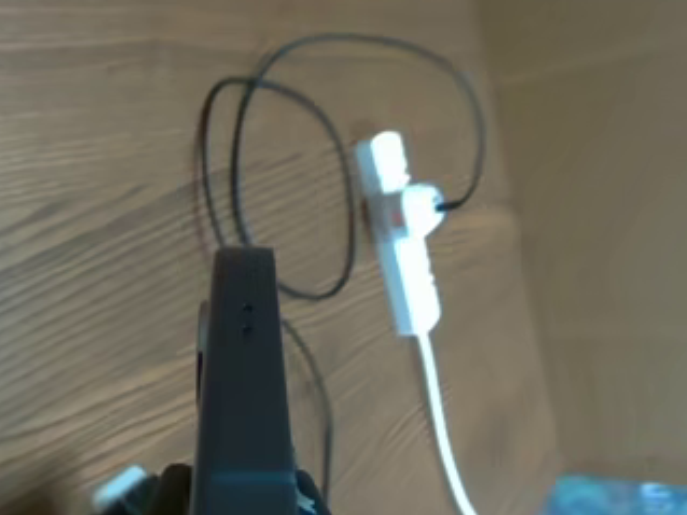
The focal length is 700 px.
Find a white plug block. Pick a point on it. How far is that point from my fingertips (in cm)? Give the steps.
Where the fingertips would meet: pixel (240, 501), depth ≈ 9.5 cm
White plug block: pixel (405, 218), depth ≈ 66.9 cm
Forward = object depth - fingertip depth = 66.9 - 9.5 = 57.4 cm
Right of the fingertips ≈ 15.2 cm
Down from the fingertips ≈ -6.7 cm
Total distance = √(forward² + right² + down²) = √(57.4² + 15.2² + (-6.7)²) = 59.8 cm
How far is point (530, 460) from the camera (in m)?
0.962
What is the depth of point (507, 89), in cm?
99.5
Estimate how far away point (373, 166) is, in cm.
69.1
